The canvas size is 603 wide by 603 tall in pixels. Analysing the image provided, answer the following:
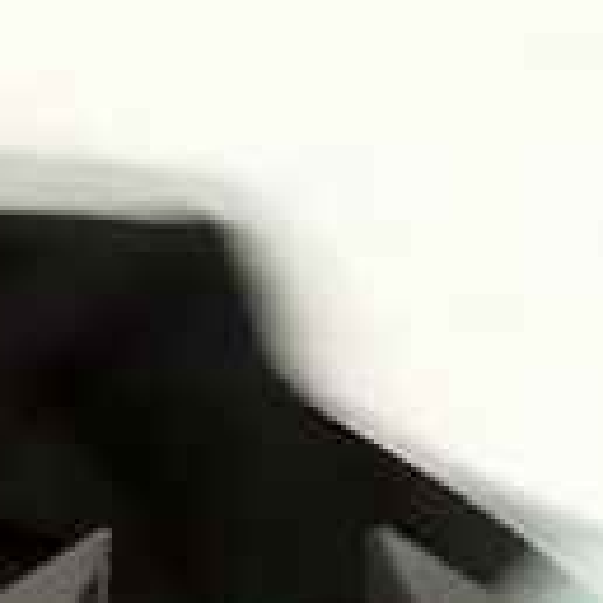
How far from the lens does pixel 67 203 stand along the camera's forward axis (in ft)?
1.311

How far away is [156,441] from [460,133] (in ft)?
0.490

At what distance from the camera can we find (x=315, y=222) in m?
0.365

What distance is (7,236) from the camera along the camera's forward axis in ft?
1.307

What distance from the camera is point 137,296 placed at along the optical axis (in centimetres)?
38.1

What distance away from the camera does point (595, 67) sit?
13.03 inches

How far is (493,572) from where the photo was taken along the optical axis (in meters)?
0.345

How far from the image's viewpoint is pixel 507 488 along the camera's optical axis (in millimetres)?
343

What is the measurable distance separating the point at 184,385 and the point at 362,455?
68 mm

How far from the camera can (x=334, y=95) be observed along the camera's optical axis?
36.1 cm

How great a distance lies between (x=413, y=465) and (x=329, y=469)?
1.16 inches

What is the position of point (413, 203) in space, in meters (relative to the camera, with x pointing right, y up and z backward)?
(0.036, 0.032, -0.352)

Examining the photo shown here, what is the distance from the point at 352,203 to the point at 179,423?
0.323 ft

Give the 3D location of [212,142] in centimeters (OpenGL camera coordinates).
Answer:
(-3.1, 5.6, -37.8)

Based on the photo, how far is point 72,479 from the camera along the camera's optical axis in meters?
0.388

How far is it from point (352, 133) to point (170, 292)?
0.084m

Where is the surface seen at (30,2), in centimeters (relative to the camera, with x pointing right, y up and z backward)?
(-10.2, 11.3, -40.3)

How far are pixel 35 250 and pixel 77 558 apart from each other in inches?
9.37
